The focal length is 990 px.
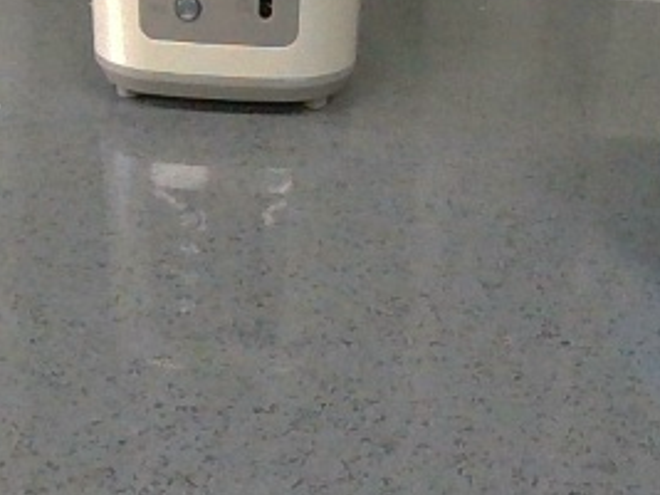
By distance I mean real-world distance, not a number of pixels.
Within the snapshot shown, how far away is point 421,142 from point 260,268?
0.161 metres

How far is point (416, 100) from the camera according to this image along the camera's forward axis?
598 mm

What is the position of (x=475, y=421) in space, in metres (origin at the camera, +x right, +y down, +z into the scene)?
(0.050, 0.060, 0.340)

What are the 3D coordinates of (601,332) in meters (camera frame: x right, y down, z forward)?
(0.106, 0.034, 0.392)

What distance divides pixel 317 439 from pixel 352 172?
205 mm

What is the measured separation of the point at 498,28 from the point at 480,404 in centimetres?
44.7

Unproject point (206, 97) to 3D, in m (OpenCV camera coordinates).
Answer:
(-0.069, -0.082, 0.547)

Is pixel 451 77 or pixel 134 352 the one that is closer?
pixel 134 352

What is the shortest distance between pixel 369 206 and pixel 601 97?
0.222m

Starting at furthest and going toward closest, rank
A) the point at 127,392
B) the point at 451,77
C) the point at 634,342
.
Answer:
the point at 451,77
the point at 634,342
the point at 127,392

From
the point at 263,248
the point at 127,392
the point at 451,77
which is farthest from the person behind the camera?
the point at 451,77

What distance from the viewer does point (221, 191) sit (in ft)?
1.561

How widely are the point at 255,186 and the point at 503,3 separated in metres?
0.387

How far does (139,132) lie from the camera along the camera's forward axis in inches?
20.90

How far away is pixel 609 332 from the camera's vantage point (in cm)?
39.2

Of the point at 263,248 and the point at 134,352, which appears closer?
the point at 134,352

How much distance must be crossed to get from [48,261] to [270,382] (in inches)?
4.82

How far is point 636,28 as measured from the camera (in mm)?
751

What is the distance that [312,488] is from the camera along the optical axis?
30.6 centimetres

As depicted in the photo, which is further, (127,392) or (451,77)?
(451,77)

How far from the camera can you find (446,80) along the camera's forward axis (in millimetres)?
632

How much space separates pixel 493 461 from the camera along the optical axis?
0.323 meters

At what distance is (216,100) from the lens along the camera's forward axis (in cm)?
56.5
